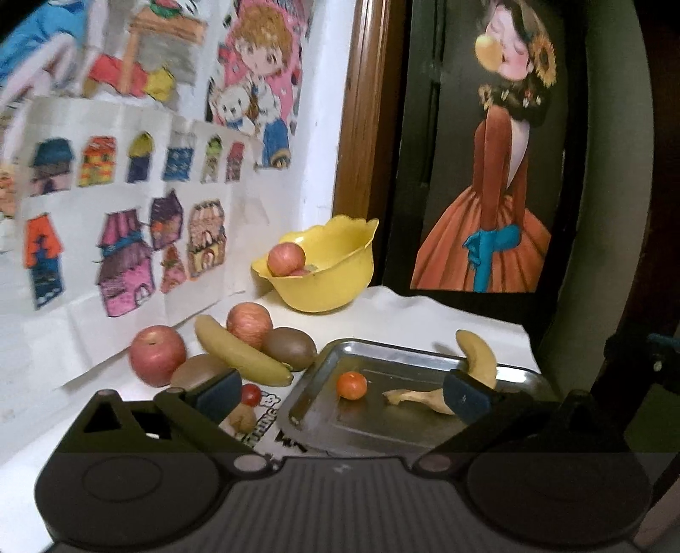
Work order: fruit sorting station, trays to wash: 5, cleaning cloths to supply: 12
<question>Which is nearer to us in this shot, the white table at [408, 315] or the point at [404, 402]?</question>
<answer>point at [404, 402]</answer>
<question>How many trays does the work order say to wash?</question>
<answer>The work order says to wash 5 trays.</answer>
<question>Measure how far the white table at [408, 315] and the point at [440, 78] are from each other. [cm] Number only.</question>
<answer>69.5</answer>
<question>Report the depth value at the metal tray at [323, 362]. [cm] Number only.</question>
<answer>37.5</answer>
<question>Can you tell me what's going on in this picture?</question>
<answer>A gripper is reaching toward a white-covered table with fruit, a metal tray and a yellow bowl, with colourful drawings of houses and characters around it.</answer>
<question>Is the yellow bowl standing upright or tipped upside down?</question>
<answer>The yellow bowl is tilted a little, with its open side up.</answer>
<question>How far away from the viewer does the small red fruit at [251, 394] sit? [cm] Number only.</question>
<answer>29.6</answer>
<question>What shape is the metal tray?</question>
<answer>Rectangular with rounded corners.</answer>
